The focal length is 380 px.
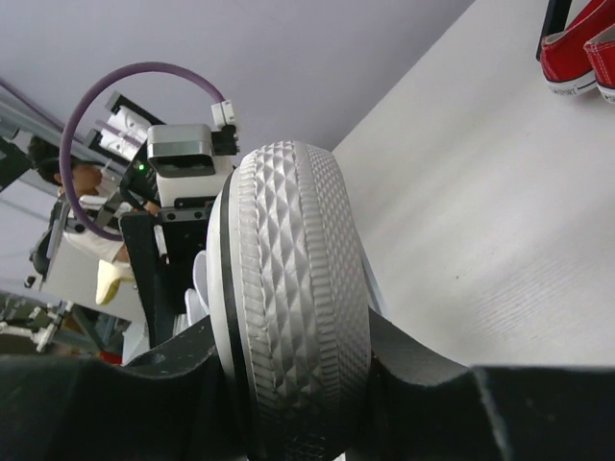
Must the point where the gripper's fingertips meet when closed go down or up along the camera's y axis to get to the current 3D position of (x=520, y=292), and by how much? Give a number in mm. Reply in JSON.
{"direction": "down", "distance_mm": 41}

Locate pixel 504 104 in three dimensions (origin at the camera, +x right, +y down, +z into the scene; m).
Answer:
(0.274, -0.179, 0.516)

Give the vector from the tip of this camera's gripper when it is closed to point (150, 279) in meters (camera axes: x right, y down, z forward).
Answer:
(-0.107, 0.012, 0.115)

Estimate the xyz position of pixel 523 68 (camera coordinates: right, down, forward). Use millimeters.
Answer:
(302, -231, 520)

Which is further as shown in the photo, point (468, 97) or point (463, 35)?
point (463, 35)

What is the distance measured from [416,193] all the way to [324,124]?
0.364 metres

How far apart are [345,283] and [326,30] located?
769mm

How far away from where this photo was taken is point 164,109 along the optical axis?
77.9 centimetres

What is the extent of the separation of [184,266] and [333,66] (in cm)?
62.7

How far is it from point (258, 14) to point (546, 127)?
1.752 ft

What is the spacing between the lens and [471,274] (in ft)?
1.445

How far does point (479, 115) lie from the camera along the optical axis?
0.546m

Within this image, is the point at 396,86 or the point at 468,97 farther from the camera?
the point at 396,86

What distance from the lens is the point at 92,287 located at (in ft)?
6.958

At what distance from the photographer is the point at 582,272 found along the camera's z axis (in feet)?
1.149

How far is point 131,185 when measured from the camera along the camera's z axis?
1.102ft

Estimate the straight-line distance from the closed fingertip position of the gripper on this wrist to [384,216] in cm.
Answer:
47.8

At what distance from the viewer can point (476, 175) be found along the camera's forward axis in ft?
1.642

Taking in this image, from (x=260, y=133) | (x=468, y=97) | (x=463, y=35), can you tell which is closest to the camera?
(x=468, y=97)

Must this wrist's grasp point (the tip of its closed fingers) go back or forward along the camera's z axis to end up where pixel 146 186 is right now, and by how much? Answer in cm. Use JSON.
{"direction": "forward", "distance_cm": 18.5}

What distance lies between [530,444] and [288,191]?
0.205ft

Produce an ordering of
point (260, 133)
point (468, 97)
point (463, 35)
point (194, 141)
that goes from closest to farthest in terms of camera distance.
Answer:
1. point (194, 141)
2. point (468, 97)
3. point (463, 35)
4. point (260, 133)

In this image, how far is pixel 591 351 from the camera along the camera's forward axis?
319mm

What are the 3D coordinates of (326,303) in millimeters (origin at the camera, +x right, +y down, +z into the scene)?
(4, 14, 74)

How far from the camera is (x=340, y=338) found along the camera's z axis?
74mm

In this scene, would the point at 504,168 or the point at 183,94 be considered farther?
the point at 183,94

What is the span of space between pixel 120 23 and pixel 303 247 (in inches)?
31.06
